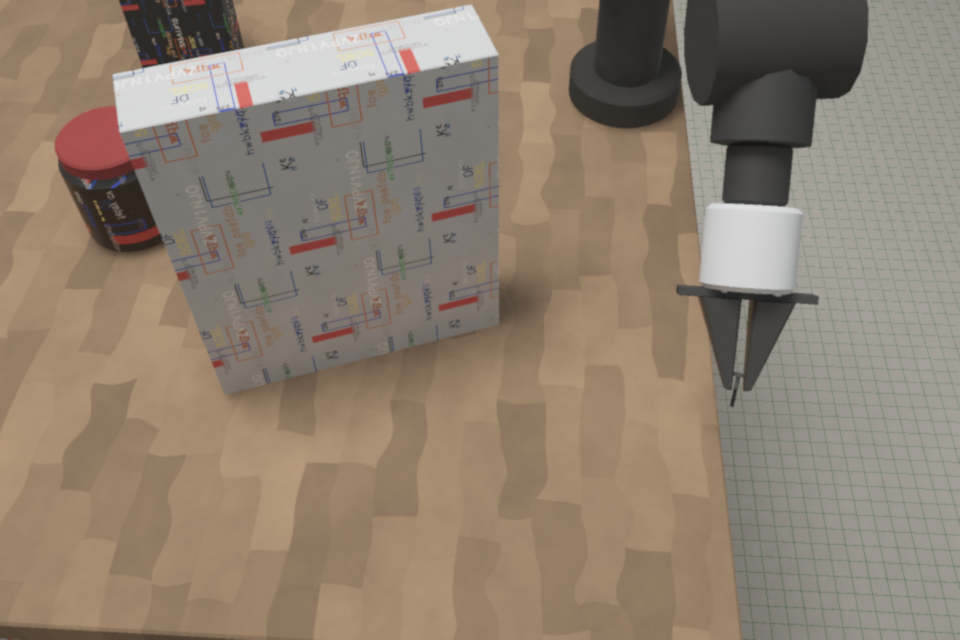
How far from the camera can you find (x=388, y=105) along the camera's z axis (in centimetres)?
59.3

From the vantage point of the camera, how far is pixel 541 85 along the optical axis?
996 millimetres

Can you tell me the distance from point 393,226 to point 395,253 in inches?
1.10

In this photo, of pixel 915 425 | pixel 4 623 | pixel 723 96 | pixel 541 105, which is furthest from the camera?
pixel 915 425

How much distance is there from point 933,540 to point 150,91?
4.808 feet

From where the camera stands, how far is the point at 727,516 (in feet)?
2.262

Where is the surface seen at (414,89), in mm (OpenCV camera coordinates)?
(-40, -142, 590)

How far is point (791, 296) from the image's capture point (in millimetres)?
629

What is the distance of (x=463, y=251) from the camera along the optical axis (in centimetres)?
71.7

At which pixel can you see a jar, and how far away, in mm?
(105, 182), 790 mm

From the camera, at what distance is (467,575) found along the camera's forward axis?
2.180 feet

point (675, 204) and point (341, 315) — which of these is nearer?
point (341, 315)

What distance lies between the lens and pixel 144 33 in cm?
93.4

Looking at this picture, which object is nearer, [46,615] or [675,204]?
[46,615]

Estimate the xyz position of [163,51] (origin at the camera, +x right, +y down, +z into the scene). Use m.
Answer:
(-0.314, -0.267, 0.952)

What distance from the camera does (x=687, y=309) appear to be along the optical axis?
2.651 feet

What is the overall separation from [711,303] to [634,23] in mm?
361

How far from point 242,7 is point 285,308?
1.755 feet
